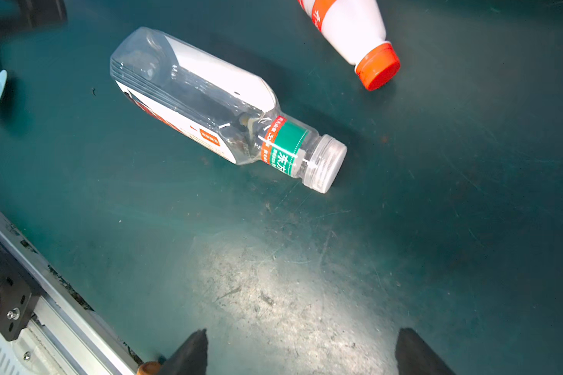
Going by the picture alone, is the red cap @ column 376, row 68 up or down from the white red-capped bottle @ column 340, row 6? One word. Answer: down
Should the robot move its gripper left or right to get away from the red cap @ column 376, row 68? Answer: left
Are my jaws positioned on the left of the white red-capped bottle? Write 1 for yes and 0 for no. Answer: 1
